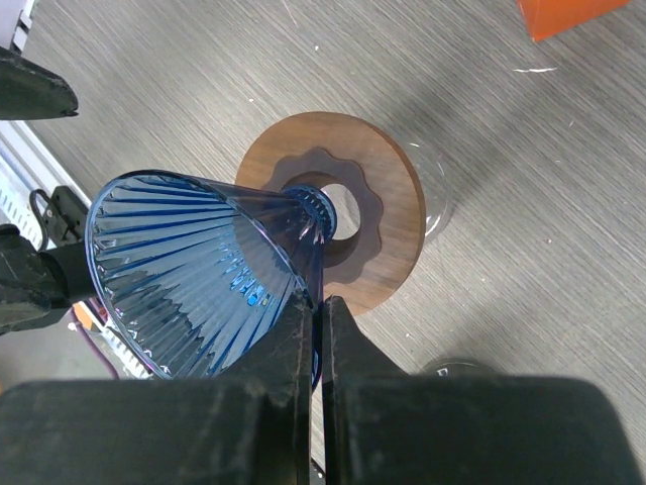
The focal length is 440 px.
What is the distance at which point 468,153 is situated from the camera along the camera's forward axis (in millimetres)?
310

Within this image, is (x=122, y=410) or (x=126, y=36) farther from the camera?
(x=126, y=36)

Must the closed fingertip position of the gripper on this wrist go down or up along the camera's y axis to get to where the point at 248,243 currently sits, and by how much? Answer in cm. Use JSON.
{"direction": "up", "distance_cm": 2.0}

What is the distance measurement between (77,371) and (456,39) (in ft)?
1.909

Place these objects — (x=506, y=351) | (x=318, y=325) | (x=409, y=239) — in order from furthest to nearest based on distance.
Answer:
(x=506, y=351) → (x=409, y=239) → (x=318, y=325)

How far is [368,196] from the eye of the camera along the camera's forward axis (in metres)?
0.195

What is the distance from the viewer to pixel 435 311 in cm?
34.6

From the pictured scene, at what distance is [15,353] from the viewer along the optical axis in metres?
0.626

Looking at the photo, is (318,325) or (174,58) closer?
(318,325)

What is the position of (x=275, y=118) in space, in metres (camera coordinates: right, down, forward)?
(-0.040, -0.105, 0.372)

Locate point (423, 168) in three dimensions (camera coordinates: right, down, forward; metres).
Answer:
(0.075, -0.055, 0.327)

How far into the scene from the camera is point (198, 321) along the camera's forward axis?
0.178 meters

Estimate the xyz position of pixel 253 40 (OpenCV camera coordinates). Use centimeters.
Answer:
(-5.7, -16.8, 36.5)

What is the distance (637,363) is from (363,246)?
230mm

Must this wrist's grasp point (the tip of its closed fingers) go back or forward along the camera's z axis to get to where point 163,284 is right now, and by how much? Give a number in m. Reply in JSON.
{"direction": "forward", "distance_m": 0.025}

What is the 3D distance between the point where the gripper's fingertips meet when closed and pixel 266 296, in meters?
0.045

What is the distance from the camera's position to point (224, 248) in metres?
0.185

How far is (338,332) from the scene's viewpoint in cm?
10.2

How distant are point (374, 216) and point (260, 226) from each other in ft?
0.272

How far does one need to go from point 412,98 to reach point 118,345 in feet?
1.431

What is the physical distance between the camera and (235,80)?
38.0 cm

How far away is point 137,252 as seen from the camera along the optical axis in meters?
0.166

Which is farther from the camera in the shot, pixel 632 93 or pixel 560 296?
pixel 560 296

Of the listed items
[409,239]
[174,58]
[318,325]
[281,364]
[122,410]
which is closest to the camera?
[122,410]

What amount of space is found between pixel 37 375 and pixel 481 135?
0.655m

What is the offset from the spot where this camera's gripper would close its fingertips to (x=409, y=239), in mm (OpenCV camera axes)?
(39, -21, 43)

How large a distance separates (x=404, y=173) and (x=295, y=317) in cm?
9.7
